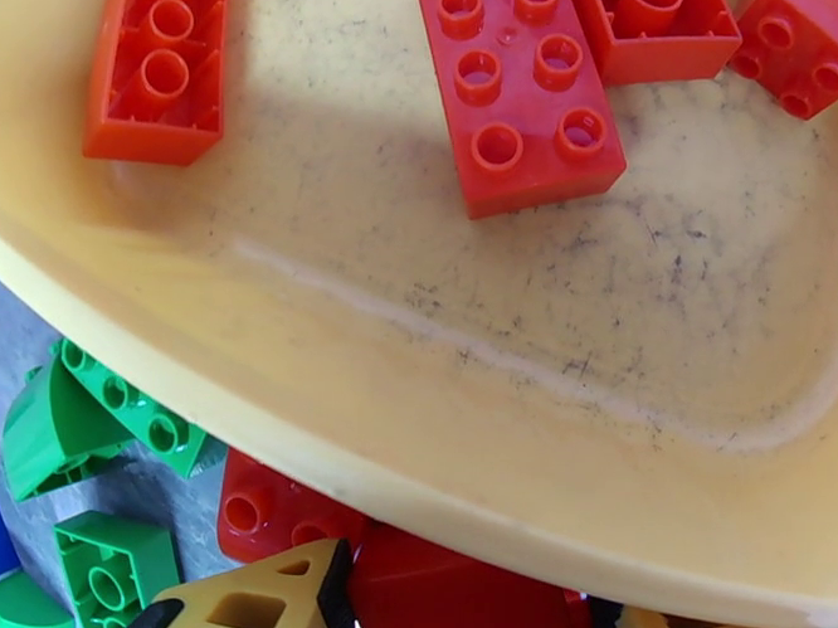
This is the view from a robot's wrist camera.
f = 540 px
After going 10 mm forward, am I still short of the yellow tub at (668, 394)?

Yep.

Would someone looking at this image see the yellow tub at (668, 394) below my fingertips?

Nope.

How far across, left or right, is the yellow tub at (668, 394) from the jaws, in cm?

right by 4.3

